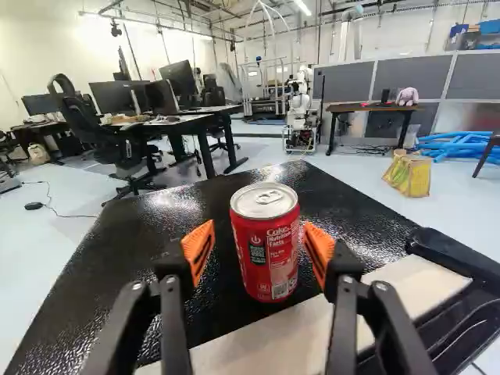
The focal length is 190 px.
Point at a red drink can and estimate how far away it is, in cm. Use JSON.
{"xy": [267, 253], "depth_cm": 14.5}
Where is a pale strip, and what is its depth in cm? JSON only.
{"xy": [273, 344], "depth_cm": 15.2}
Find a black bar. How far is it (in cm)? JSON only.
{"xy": [449, 253], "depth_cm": 19.4}
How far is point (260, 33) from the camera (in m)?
6.144
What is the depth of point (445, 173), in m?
2.028
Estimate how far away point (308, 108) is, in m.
2.797
